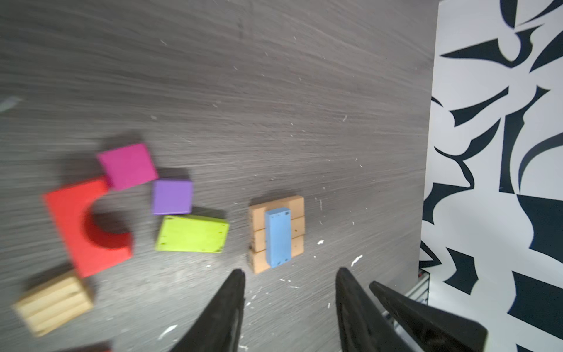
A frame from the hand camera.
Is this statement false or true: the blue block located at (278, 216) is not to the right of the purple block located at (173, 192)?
false

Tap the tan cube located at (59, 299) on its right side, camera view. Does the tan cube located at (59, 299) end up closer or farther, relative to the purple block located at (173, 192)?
farther

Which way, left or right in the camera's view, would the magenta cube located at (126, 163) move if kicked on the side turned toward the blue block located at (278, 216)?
left

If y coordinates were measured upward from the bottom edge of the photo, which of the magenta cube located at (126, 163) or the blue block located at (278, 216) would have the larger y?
the magenta cube

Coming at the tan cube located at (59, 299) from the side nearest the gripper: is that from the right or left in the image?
right

